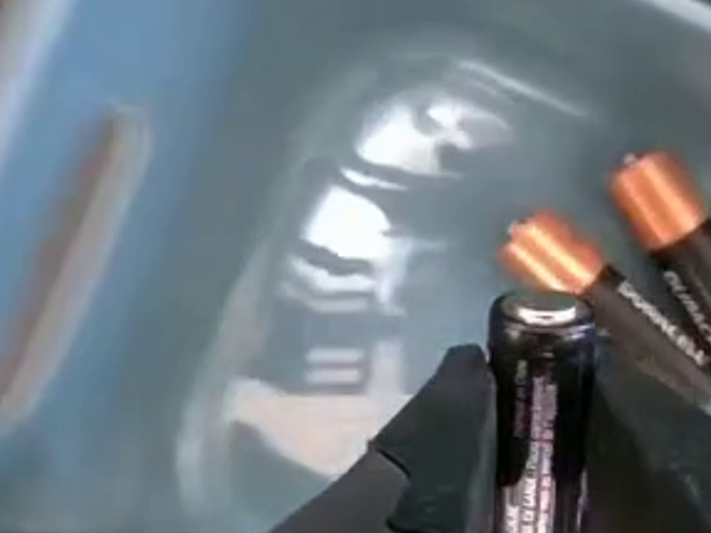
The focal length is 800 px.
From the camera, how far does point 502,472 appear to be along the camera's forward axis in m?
0.090

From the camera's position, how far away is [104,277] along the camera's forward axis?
11.6 centimetres

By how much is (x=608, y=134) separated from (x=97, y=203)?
9.3cm

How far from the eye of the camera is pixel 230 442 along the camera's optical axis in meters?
0.164

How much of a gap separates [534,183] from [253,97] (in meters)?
0.059

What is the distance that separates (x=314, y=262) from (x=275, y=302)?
1.1 cm

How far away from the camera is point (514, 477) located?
8.9 cm

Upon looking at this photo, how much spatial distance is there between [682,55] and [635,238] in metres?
0.044

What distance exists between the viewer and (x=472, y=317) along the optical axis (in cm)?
15.8

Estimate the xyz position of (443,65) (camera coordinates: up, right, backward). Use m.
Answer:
(0.038, 0.017, -0.151)

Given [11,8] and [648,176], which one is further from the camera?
[11,8]

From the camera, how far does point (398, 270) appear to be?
0.523 ft

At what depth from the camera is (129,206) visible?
11.4 cm

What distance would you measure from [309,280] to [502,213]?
40 millimetres

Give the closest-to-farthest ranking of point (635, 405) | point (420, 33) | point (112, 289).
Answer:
point (635, 405) → point (112, 289) → point (420, 33)

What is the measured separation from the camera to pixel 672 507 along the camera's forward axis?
2.64 inches

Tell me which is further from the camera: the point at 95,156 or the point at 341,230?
the point at 341,230

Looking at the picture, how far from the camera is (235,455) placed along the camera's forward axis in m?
0.163

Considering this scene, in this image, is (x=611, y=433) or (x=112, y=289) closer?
(x=611, y=433)

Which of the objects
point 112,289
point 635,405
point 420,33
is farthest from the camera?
point 420,33

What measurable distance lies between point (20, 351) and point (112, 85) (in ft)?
0.119

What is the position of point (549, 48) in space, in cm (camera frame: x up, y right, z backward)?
(3.8, 3.4, -13.5)

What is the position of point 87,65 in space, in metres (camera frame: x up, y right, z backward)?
(0.022, -0.029, -0.092)
